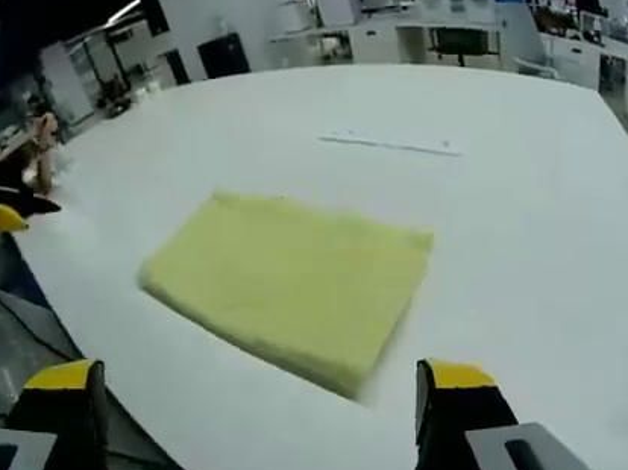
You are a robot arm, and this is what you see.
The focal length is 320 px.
Operator: Which object, the spot at pixel (534, 193) or the spot at pixel (427, 91), has more distance to the camera?
Robot: The spot at pixel (427, 91) is further away.
Operator: In this image, which is closer: the spot at pixel (200, 252) or the spot at pixel (302, 437)?
Robot: That's the spot at pixel (302, 437).
Operator: which is nearer, the spot at pixel (103, 246) or the spot at pixel (184, 273)
Robot: The spot at pixel (184, 273) is closer.
Operator: What's the distance between the spot at pixel (427, 91) and the spot at pixel (534, 193)?
Robot: I get 470 mm.
